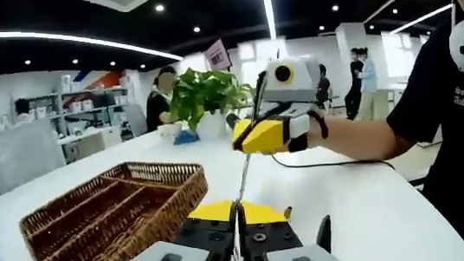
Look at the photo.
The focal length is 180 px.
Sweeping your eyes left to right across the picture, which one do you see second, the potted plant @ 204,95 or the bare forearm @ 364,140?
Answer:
The bare forearm
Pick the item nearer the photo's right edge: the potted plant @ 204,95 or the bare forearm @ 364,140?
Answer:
The bare forearm
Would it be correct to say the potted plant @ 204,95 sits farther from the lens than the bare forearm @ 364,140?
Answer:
Yes
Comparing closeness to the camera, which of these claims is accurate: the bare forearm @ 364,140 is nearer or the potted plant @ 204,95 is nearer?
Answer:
The bare forearm is nearer
